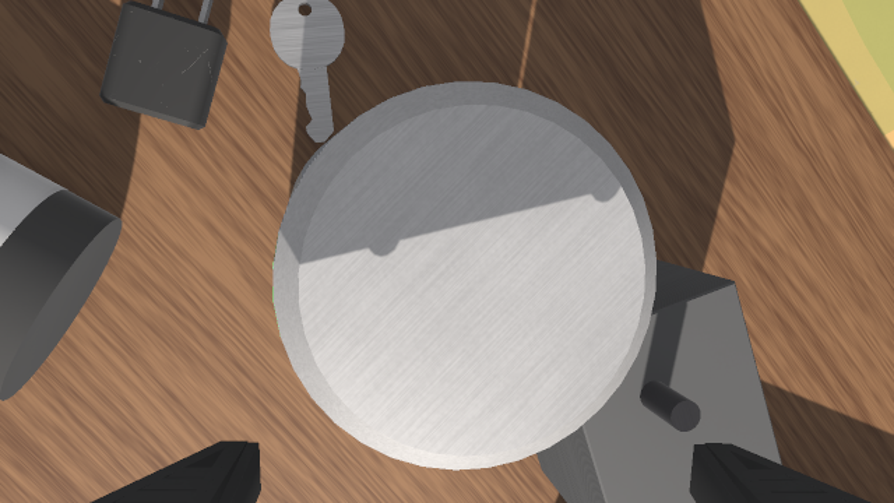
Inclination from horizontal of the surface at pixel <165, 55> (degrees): 0
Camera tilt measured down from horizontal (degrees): 77
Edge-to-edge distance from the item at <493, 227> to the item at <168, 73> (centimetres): 3
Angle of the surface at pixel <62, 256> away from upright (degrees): 52
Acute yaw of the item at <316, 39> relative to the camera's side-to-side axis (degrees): 75
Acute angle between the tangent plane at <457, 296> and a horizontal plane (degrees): 0
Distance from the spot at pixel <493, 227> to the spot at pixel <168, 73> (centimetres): 13
